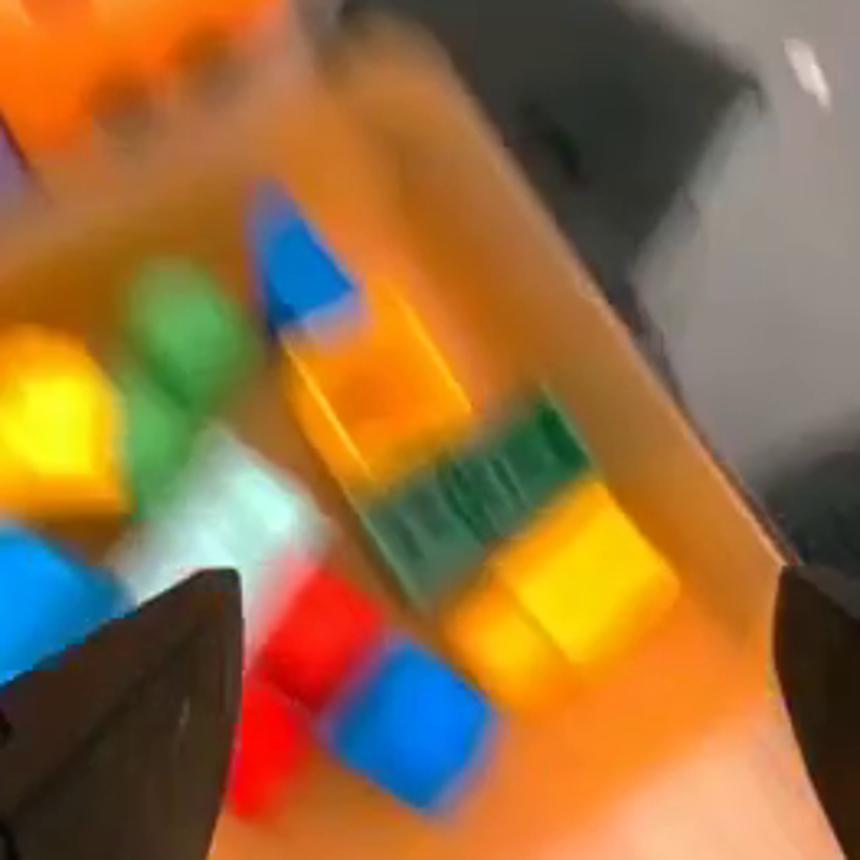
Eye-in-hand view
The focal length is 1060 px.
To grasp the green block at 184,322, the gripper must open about 3.7 cm.
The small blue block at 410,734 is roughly 3.2 cm across.
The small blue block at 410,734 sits 23.5 cm from the camera.
